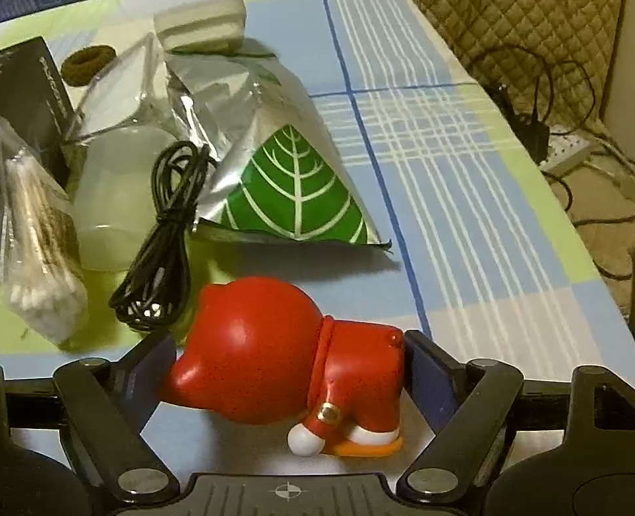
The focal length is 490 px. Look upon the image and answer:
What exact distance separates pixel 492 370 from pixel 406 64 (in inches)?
11.33

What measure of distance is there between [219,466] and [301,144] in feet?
0.47

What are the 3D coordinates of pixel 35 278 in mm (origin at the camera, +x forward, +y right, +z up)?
(175, -112, -10)

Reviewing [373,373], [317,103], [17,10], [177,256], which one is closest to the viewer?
[373,373]

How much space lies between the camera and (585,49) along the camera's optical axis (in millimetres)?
693

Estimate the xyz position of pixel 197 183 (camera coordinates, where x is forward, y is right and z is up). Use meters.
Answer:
(0.217, -0.054, 0.033)

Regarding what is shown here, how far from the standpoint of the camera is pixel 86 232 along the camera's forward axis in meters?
0.21

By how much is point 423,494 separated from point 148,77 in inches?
10.31

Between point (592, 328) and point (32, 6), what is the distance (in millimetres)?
622

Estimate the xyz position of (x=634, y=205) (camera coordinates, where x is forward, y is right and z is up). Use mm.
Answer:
(663, 503, 72)

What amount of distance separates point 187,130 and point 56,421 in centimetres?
20.9

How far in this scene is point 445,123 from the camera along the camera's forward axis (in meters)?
0.29

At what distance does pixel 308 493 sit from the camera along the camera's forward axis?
2.28 inches

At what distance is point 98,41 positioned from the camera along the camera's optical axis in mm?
391

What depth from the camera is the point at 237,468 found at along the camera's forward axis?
0.17 m

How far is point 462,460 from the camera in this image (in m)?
0.07

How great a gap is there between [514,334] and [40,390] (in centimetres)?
17.6

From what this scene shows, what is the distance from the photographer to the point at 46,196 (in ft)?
0.61

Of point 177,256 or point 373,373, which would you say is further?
point 177,256

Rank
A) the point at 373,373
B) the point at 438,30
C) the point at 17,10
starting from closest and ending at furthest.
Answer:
1. the point at 373,373
2. the point at 17,10
3. the point at 438,30

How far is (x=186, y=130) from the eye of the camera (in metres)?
0.26

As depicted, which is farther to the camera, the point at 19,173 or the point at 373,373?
the point at 19,173

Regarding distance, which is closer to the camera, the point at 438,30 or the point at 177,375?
the point at 177,375
